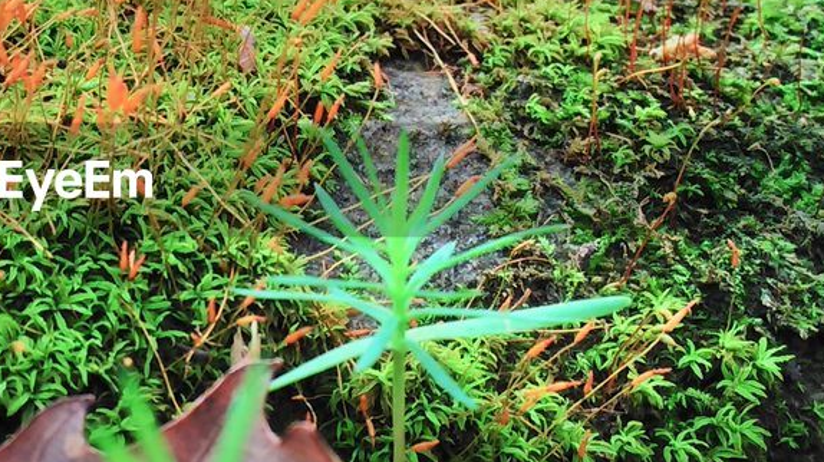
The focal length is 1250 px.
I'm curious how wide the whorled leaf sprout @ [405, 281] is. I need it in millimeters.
roughly 36mm

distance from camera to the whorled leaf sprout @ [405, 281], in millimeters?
Estimated at 141mm.

